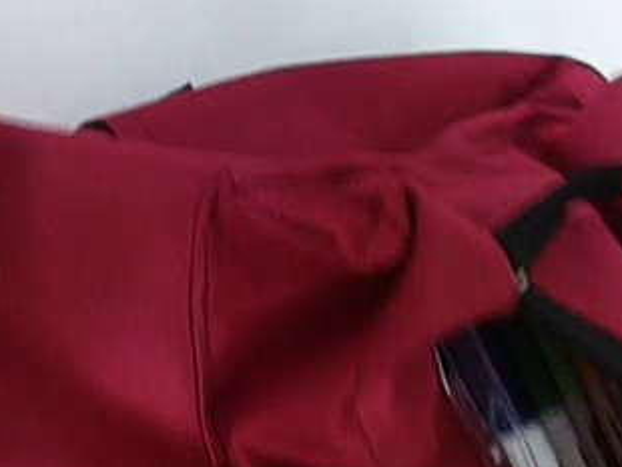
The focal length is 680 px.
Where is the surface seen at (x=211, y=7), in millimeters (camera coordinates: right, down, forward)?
(-53, -115, 336)

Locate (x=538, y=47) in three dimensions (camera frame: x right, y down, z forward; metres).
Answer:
(0.141, -0.118, 0.402)

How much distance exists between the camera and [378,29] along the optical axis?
36.5 cm

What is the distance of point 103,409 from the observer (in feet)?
0.66

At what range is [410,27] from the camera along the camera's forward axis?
37.2 centimetres

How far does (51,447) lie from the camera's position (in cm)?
20.1

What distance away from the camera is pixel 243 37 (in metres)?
0.34

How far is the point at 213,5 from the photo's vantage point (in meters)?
0.34

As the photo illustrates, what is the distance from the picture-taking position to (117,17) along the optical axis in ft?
1.04

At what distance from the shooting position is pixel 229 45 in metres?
0.33

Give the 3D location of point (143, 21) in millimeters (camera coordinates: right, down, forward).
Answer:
(-85, -103, 322)

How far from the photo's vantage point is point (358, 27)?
14.20 inches
